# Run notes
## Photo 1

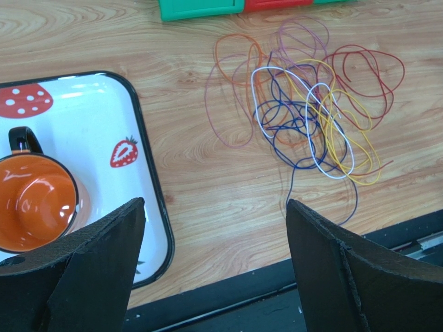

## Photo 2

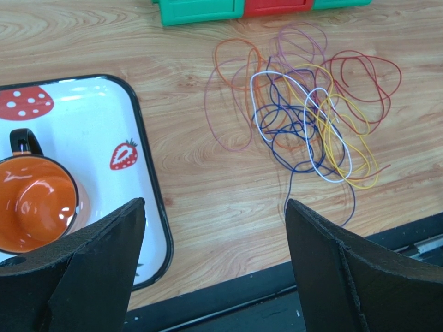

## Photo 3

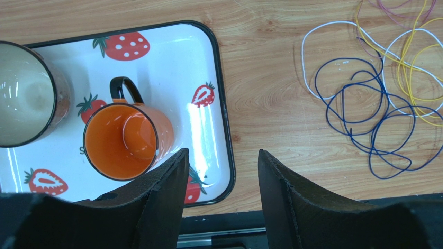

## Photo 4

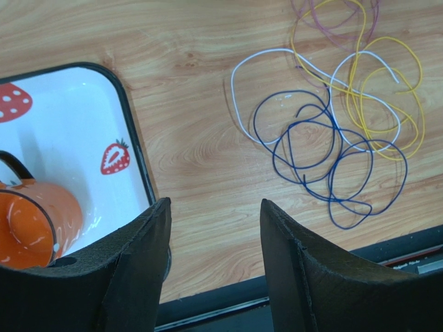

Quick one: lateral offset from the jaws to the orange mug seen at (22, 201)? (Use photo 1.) The left/right gap between the gripper fingers and the orange mug seen at (22, 201) measures 215 millimeters left.
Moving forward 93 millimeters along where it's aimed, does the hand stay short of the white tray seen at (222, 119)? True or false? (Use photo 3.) True.
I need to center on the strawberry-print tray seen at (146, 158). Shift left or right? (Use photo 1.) The strawberry-print tray seen at (146, 158) lies to the gripper's left.
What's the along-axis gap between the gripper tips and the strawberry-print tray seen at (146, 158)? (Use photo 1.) Along the tool axis, the strawberry-print tray seen at (146, 158) sits beyond the tool tip by 165 millimeters.
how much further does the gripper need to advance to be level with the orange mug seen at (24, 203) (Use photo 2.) Depth-wise, along the approach, the orange mug seen at (24, 203) lies in front of the fingers by 98 millimeters.
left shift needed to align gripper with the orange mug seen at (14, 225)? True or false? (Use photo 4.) True.
